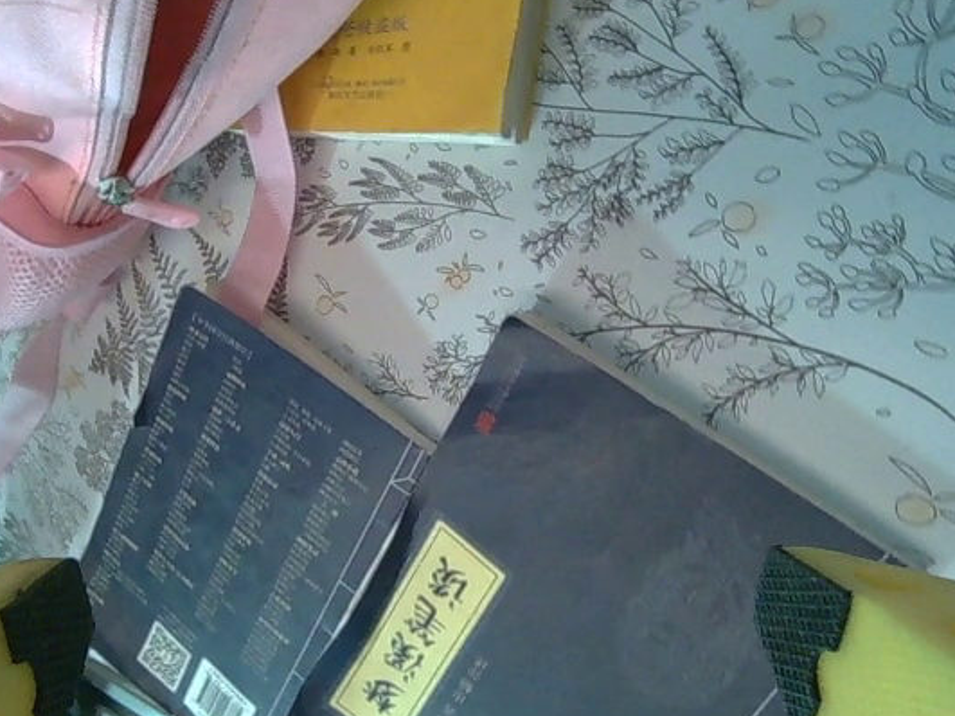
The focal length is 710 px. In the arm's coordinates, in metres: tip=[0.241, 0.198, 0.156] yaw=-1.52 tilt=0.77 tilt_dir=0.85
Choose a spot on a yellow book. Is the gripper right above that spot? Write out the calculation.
Yellow book: at (434, 58)
Where the gripper would land: (684, 463)
Error right in the image ≈ -0.074 m
Error up in the image ≈ 0.136 m
Image right, in the arm's axes = (cos(yaw), sin(yaw)) = (cos(-1.52), sin(-1.52)) = (0.051, -0.999)
Image up, in the arm's axes = (-sin(yaw), cos(yaw)) = (0.999, 0.051)
Move = error right * image right + error up * image up = -0.074 * (0.051, -0.999) + 0.136 * (0.999, 0.051) = (0.132, 0.081) m
New position = tip + move = (0.241, 0.198) + (0.132, 0.081) = (0.373, 0.279) m
Length of the move = sqrt(0.132^2 + 0.081^2) = 0.155 m
Lined up (within 0.02 m)? 0.155 >= 0.02, so no
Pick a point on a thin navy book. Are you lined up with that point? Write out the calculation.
Thin navy book: at (258, 492)
Where the gripper would land: (684, 463)
Error right in the image ≈ -0.173 m
Error up in the image ≈ -0.021 m
Image right, in the arm's axes = (cos(yaw), sin(yaw)) = (cos(-1.52), sin(-1.52)) = (0.051, -0.999)
Image up, in the arm's axes = (-sin(yaw), cos(yaw)) = (0.999, 0.051)
Move = error right * image right + error up * image up = -0.173 * (0.051, -0.999) + (-0.021) * (0.999, 0.051) = (-0.030, 0.172) m
New position = tip + move = (0.241, 0.198) + (-0.030, 0.172) = (0.211, 0.370) m
Length of the move = sqrt((-0.030)^2 + 0.172^2) = 0.175 m
Lined up (within 0.02 m)? 0.175 >= 0.02, so no
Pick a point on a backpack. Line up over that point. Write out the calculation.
Backpack: at (42, 45)
Where the gripper would land: (684, 463)
Error right in the image ≈ -0.163 m
Error up in the image ≈ 0.133 m
Image right, in the arm's axes = (cos(yaw), sin(yaw)) = (cos(-1.52), sin(-1.52)) = (0.051, -0.999)
Image up, in the arm's axes = (-sin(yaw), cos(yaw)) = (0.999, 0.051)
Move = error right * image right + error up * image up = -0.163 * (0.051, -0.999) + 0.133 * (0.999, 0.051) = (0.125, 0.170) m
New position = tip + move = (0.241, 0.198) + (0.125, 0.170) = (0.366, 0.368) m
Length of the move = sqrt(0.125^2 + 0.170^2) = 0.211 m
Lined up before moving (within 0.02 m)? 0.211 >= 0.02, so no
